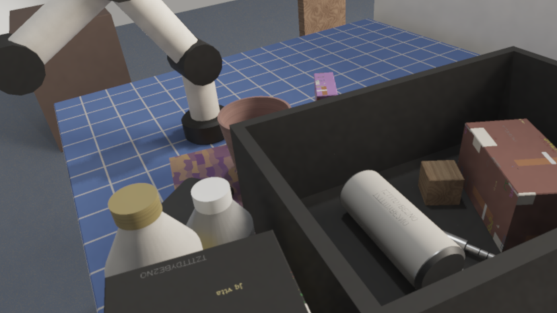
Could you check which is nearer to the camera, the cube near <440, 182> or the can near <401, 230>? -> The can.
how far away is the can near <401, 230> from the cube near <440, 182>
No need to be exact. Write numbers in words. -> Eleven centimetres.
Depth estimate for the box near <515, 180>, please. No need to be exact. Write numbers in words. -> Thirty-nine centimetres.
What is the true 3D distance from the point at <442, 96> to the point at <263, 124>? No need to be exact. Write numbers in words. -> Twenty-three centimetres.
How far back from the lens is the point at <263, 124>? No need to be exact. Write numbers in words. -> Forty-three centimetres.
How far is the point at <392, 303> to the box near <515, 180>? No need to be exact. Write numbers in words. -> Twenty-two centimetres.
